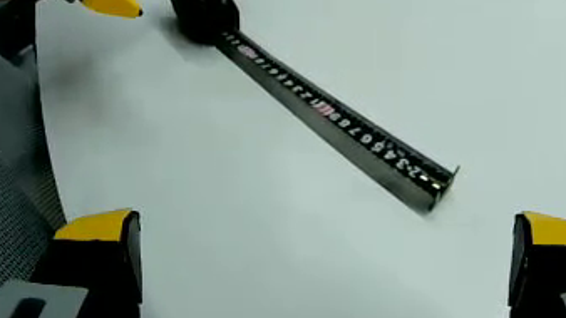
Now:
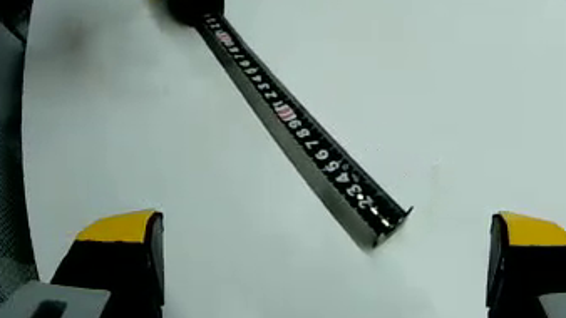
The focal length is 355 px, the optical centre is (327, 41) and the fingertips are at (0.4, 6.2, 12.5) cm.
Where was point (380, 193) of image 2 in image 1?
[427, 162]
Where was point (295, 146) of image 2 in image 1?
[339, 136]
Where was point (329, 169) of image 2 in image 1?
[375, 150]
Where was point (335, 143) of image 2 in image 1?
[375, 126]
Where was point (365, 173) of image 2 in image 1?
[409, 147]
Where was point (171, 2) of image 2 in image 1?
[182, 24]
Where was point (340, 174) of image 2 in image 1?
[387, 152]
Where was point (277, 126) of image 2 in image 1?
[318, 121]
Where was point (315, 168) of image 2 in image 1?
[364, 151]
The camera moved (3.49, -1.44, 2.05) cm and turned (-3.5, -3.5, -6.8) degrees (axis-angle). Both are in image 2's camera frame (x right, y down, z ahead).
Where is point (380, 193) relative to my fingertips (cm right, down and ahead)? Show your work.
Same point in image 1: (427, 162)
Lens distortion: significant, but it mostly cancels in the depth
Without the rotation = (427, 162) rotated by (3.5, 3.5, 6.8) degrees = (435, 152)
Shift in x = 435 - 380 = 55 px
Pixels from centre = 435 - 327 = 108 px
Depth = (focal length · move right - pixels from centre · move ahead) / shift = (355 · 3.49 - 108 · 2.05) / 55 = (1238.95 - 221.4) / 55 = 1017.55 / 55 = 18.5 cm
Right of the camera ≈ 3.0 cm
Down from the camera ≈ 8.5 cm
Offset = (right, down, depth) - fingertips = (3.0, 8.5, 18.5) - (0.4, 6.2, 12.5) = (2.6, 2.3, 6.0) cm
Between the fingers? no
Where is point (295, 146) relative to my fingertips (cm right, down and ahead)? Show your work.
Same point in image 1: (339, 136)
Lens distortion: small
Without the rotation = (339, 136) rotated by (3.5, 3.5, 6.8) degrees = (350, 115)
Shift in x = 350 - 295 = 55 px
Pixels from centre = 350 - 327 = 23 px
Depth = (focal length · move right - pixels from centre · move ahead) / shift = (355 · 3.49 - 23 · 2.05) / 55 = (1238.95 - 47.15) / 55 = 1191.8 / 55 = 21.7 cm
Right of the camera ≈ -2.0 cm
Down from the camera ≈ 6.6 cm
Offset = (right, down, depth) - fingertips = (-2.0, 6.6, 21.7) - (0.4, 6.2, 12.5) = (-2.4, 0.4, 9.2) cm
Between the fingers? no
